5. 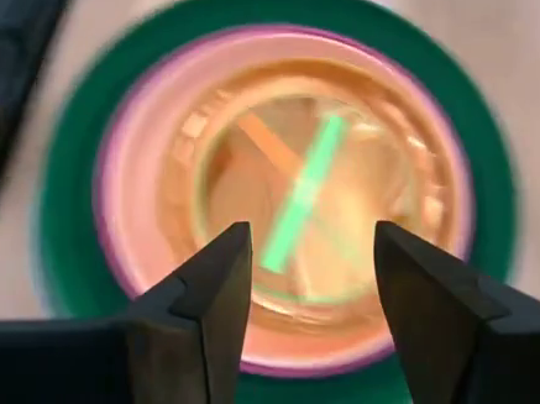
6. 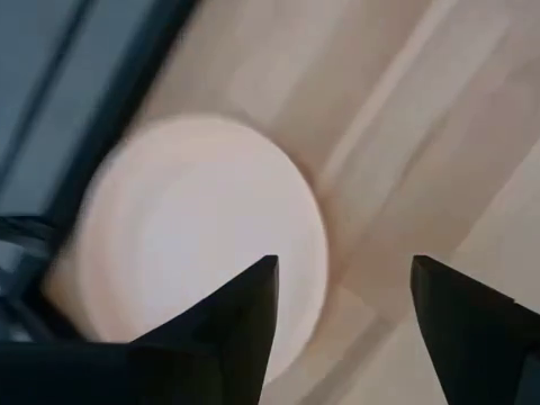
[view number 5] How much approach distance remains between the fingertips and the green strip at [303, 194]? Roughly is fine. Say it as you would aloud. ten centimetres
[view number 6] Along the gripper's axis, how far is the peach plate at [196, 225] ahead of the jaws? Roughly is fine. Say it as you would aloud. fifteen centimetres
